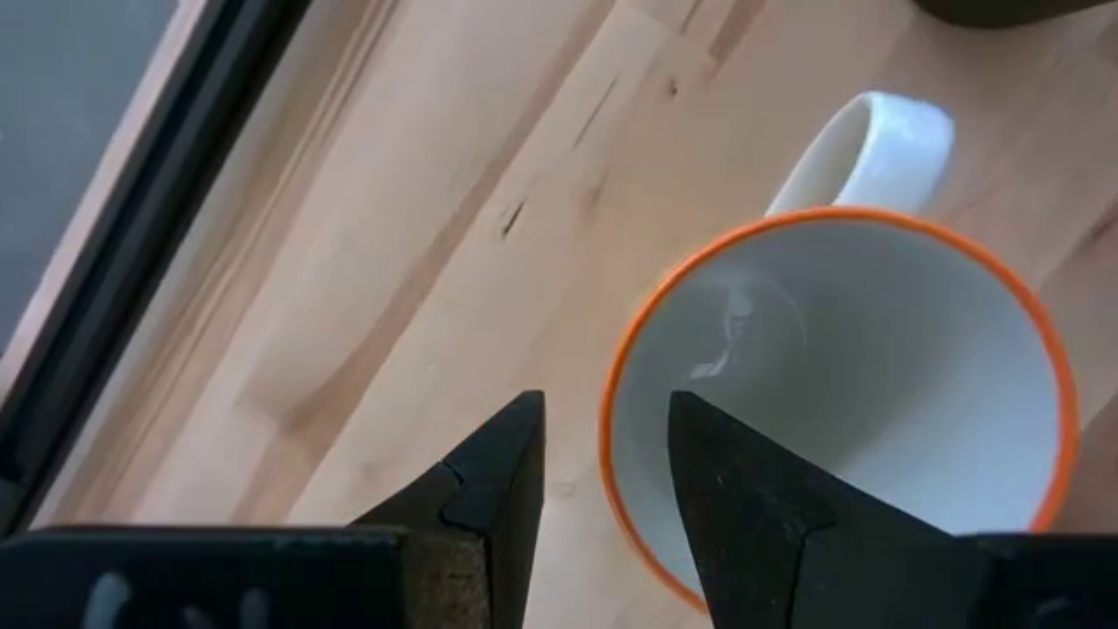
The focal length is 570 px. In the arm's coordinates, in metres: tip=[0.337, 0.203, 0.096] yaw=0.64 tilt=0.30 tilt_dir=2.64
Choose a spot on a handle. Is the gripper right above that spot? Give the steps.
Handle: pixel (870, 165)
Going straight down, the gripper lands at: (615, 417)
Gap right in the picture ≈ 0.050 m
Gap up in the picture ≈ 0.049 m
Picture right, in the arm's axes = (cos(yaw), sin(yaw)) = (cos(0.64), sin(0.64)) = (0.802, 0.597)
Picture up, in the arm's axes = (-sin(yaw), cos(yaw)) = (-0.597, 0.802)
Move = gap right × picture right + gap up × picture up = 0.050 × (0.802, 0.597) + 0.049 × (-0.597, 0.802) = (0.011, 0.069) m
Goal = tip + move = (0.337, 0.203) + (0.011, 0.069) = (0.348, 0.272) m
Distance to move = √(0.011² + 0.069²) = 0.070 m
Lined up (within 0.02 m)? 0.070 ≥ 0.02, so no
